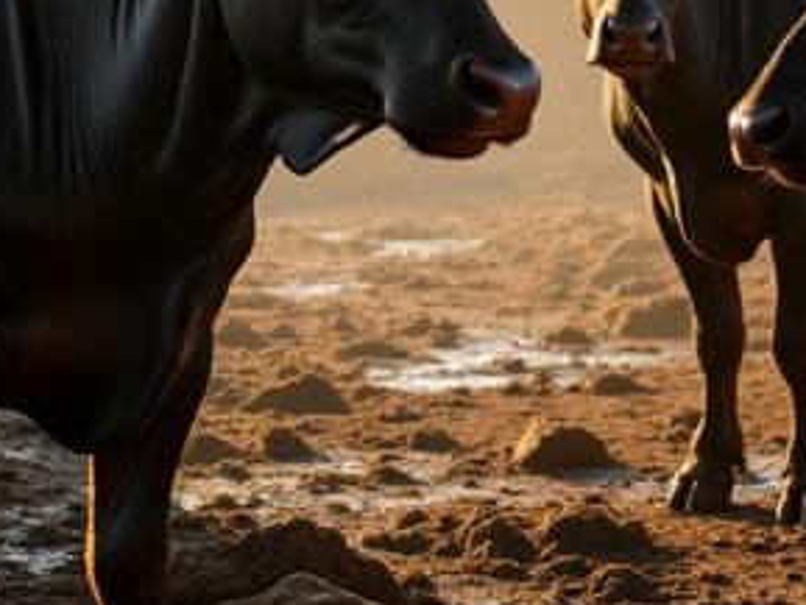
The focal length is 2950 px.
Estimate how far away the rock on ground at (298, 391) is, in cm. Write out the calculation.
Edges: (247, 402), (347, 399)
Actual size ≈ 37.0 cm
Apparent size = √((347 − 247)² + (402 − 399)²) = 100 px
Depth = focal length × actual size ÷ apparent size = 2950 × 37.0 ÷ 100 = 1091.5 cm
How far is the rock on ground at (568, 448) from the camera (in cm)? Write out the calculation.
Edges: (509, 455), (612, 456)
Actual size ≈ 33.8 cm
Apparent size = √((612 − 509)² + (456 − 455)²) = 103 px
Depth = focal length × actual size ÷ apparent size = 2950 × 33.8 ÷ 103 = 968.1 cm
